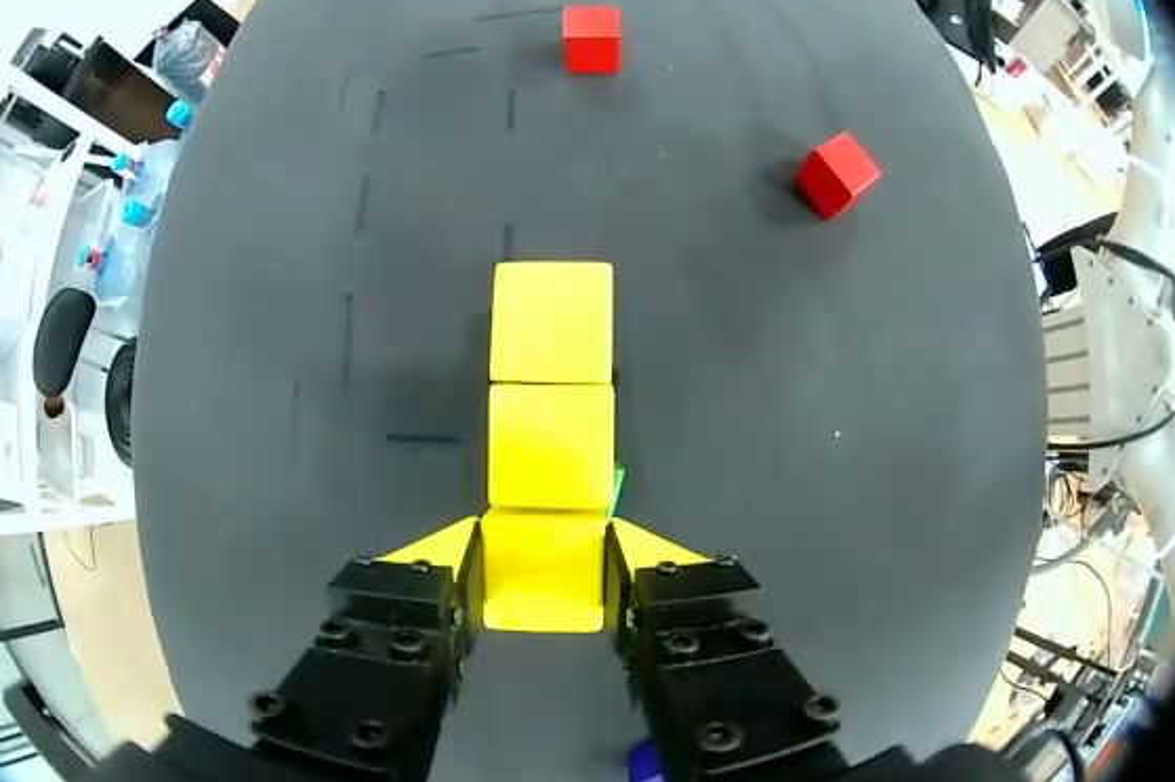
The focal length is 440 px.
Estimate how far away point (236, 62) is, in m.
0.267
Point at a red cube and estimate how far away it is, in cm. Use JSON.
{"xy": [593, 32], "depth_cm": 18.8}
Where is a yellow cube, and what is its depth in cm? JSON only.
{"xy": [551, 305], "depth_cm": 11.0}
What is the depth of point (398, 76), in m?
0.233
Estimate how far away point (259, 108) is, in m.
0.249
